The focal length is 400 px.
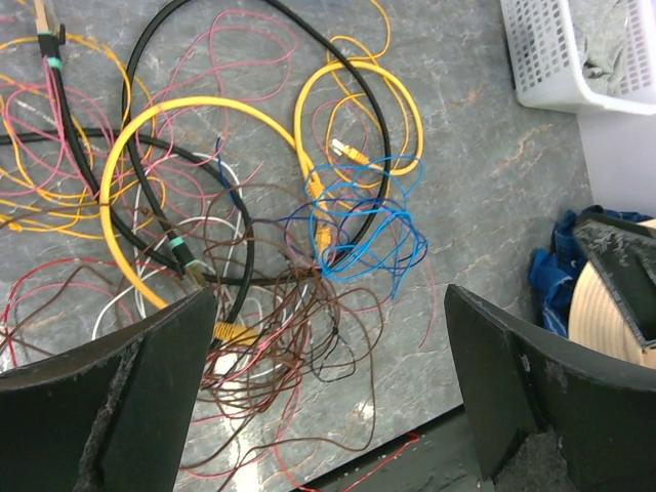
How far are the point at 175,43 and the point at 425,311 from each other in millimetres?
351

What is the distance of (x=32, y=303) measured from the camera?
0.26 meters

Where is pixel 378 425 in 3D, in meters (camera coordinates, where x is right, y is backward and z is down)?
(0.044, -0.392, 0.175)

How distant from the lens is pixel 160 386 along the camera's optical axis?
0.337 feet

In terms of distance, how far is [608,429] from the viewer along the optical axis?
0.06 m

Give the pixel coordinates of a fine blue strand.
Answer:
(343, 269)

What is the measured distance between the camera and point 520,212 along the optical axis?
0.55 m

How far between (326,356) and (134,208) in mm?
204

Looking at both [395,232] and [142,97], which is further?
[395,232]

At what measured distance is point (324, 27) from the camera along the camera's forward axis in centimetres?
41.3

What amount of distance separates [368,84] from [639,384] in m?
0.42

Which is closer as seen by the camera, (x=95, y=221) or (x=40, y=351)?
(x=40, y=351)

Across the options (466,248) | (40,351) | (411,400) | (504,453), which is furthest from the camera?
(466,248)

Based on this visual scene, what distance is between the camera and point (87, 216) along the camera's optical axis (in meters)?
0.28

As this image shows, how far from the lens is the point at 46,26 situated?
0.27m

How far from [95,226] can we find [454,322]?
261mm

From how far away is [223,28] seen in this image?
35.3 centimetres

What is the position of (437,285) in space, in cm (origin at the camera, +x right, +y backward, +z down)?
(11.7, -45.4, 4.3)
